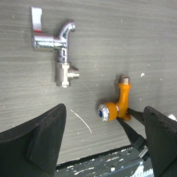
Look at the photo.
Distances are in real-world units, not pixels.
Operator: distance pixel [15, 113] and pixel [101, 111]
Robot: Approx. 15.9 cm.
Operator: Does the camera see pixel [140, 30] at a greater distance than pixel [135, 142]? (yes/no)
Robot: Yes.
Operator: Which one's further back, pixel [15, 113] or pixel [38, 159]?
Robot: Pixel [15, 113].
